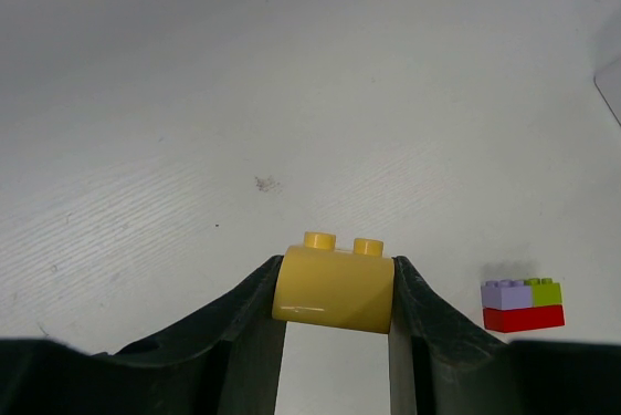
If the image were rotated 90 degrees counterclockwise, would the small lime green plastic brick located at [546, 290] be above or below the yellow lego located at [329, 287]?
A: above
B: below
A: above
For the yellow lego located at [329, 287] and the small lime green plastic brick located at [546, 290] to be equally far from the camera by moving only the small lime green plastic brick located at [546, 290], should the small lime green plastic brick located at [546, 290] go toward the camera or away from the camera?
A: toward the camera
B: away from the camera
A: toward the camera
Looking at this photo's reflection in a mirror, which side of the picture is the small lime green plastic brick located at [546, 290] on, left or right?
A: right
B: left
B: left
